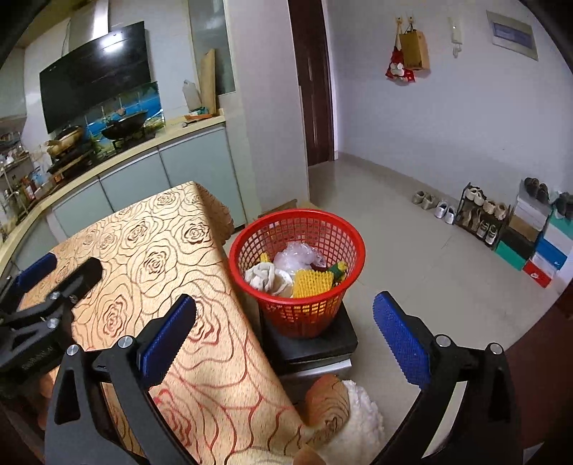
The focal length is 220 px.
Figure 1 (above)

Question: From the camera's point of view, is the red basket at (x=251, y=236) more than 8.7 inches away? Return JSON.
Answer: {"answer": true}

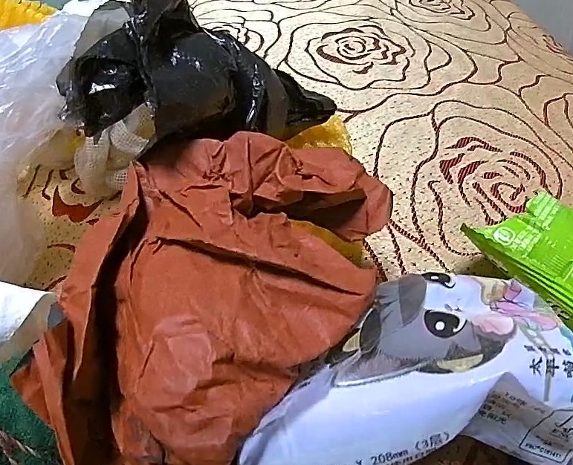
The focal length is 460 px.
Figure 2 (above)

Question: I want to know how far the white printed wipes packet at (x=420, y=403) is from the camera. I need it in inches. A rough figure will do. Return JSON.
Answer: {"answer_in": 3}

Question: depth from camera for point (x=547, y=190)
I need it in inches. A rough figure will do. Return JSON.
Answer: {"answer_in": 7}

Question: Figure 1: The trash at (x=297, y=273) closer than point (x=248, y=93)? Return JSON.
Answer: {"answer": true}

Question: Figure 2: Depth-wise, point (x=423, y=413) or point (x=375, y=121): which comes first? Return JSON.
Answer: {"answer": "point (x=423, y=413)"}

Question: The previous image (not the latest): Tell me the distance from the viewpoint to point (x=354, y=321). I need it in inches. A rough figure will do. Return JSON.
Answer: {"answer_in": 35}

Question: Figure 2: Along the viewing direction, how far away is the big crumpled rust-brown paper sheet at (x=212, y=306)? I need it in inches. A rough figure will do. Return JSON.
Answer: {"answer_in": 3}

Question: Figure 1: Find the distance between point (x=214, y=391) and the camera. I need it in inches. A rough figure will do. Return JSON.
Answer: {"answer_in": 7}

